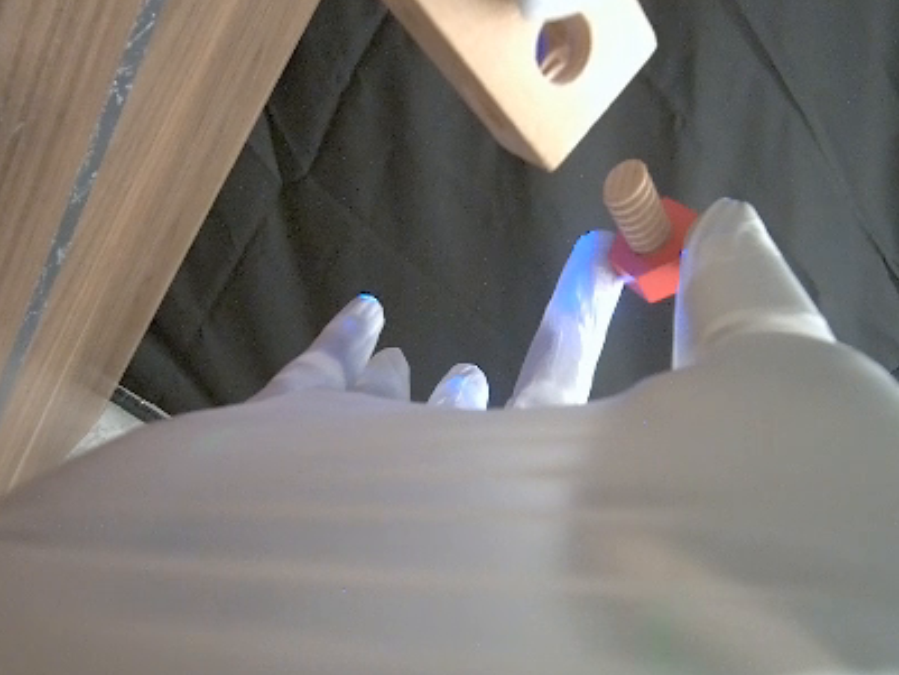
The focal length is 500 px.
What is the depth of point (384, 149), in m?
0.51
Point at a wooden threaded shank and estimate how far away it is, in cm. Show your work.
Pixel: (631, 198)
Edges: (616, 167), (657, 249)
Size in the image = √((657 - 616)² + (249 - 167)²) = 92 px
True size ≈ 2.0 cm
Distance = focal length × true size / size in the image = 500 × 2.0 / 92 = 10.9 cm
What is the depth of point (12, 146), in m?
0.21
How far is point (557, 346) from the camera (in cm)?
12.7
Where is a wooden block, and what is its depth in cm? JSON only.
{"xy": [541, 95], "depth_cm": 9.0}
